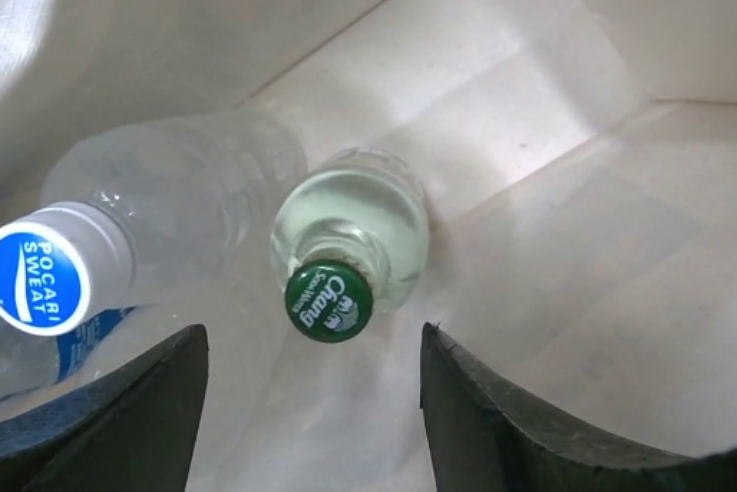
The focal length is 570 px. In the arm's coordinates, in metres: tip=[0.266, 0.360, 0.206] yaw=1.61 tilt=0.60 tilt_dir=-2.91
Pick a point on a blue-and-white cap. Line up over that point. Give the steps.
Blue-and-white cap: at (56, 267)
Spot straight below the gripper: (324, 307)
Gap right in the picture ≈ -0.059 m
Gap up in the picture ≈ 0.022 m
Picture right, in the arm's axes = (cos(yaw), sin(yaw)) = (cos(1.61), sin(1.61)) = (-0.039, 0.999)
Picture up, in the arm's axes = (-sin(yaw), cos(yaw)) = (-0.999, -0.039)
Move = gap right · picture right + gap up · picture up = -0.059 · (-0.039, 0.999) + 0.022 · (-0.999, -0.039) = (-0.020, -0.060) m
New position = tip + move = (0.266, 0.360) + (-0.020, -0.060) = (0.246, 0.300) m
Length of the move = √((-0.020)² + (-0.060)²) = 0.063 m
Lined up before the move (within 0.02 m)? 0.063 ≥ 0.02, so no
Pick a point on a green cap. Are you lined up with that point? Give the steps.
Green cap: at (327, 296)
Spot straight below the gripper: (324, 307)
Gap right in the picture ≈ 0.001 m
Gap up in the picture ≈ 0.004 m
Picture right, in the arm's axes = (cos(yaw), sin(yaw)) = (cos(1.61), sin(1.61)) = (-0.039, 0.999)
Picture up, in the arm's axes = (-sin(yaw), cos(yaw)) = (-0.999, -0.039)
Move = gap right · picture right + gap up · picture up = 0.001 · (-0.039, 0.999) + 0.004 · (-0.999, -0.039) = (-0.004, 0.001) m
New position = tip + move = (0.266, 0.360) + (-0.004, 0.001) = (0.262, 0.361) m
Length of the move = √((-0.004)² + 0.001²) = 0.004 m
Lined up (within 0.02 m)? 0.004 < 0.02, so yes
